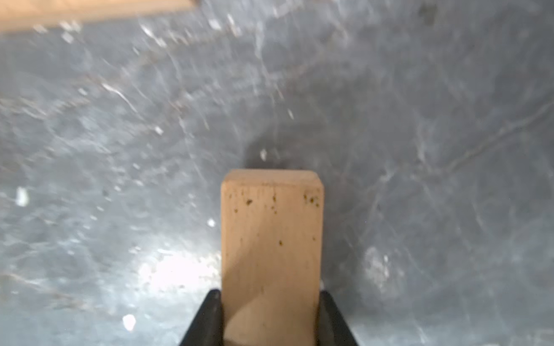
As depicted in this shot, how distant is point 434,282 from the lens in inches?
4.18

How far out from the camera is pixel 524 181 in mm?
96

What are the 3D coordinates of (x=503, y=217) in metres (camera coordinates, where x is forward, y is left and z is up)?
(0.099, -0.076, -0.013)

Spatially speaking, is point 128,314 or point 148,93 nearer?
point 148,93

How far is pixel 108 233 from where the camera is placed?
0.111 metres

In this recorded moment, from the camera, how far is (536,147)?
9.3cm

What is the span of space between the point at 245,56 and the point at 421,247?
8.7 centimetres

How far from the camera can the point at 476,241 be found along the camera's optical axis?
0.334ft

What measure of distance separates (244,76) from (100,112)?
0.055m

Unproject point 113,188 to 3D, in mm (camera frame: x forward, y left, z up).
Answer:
(107, 62, -5)

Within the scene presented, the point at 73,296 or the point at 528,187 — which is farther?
the point at 73,296

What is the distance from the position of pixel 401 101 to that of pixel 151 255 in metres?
0.105

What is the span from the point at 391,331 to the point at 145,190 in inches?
4.08

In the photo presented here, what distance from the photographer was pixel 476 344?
0.111m

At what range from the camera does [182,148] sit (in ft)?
0.333

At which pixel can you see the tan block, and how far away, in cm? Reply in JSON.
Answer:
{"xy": [271, 240], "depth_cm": 7.7}

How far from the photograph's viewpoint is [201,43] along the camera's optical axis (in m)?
0.092
